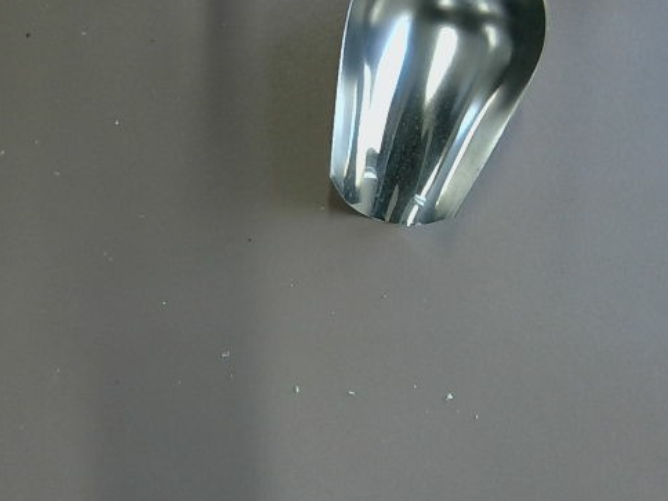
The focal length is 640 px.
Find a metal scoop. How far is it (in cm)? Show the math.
Pixel: (445, 25)
Edges: (343, 37), (536, 62)
Size in pixels = sqrt((536 - 343)^2 + (62 - 37)^2) = 195 px
True size ≈ 9.5 cm
Distance = focal length * true size / size in pixels = 640 * 9.5 / 195 = 31.2 cm
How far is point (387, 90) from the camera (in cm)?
32.2
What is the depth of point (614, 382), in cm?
33.6
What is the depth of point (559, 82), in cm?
34.5
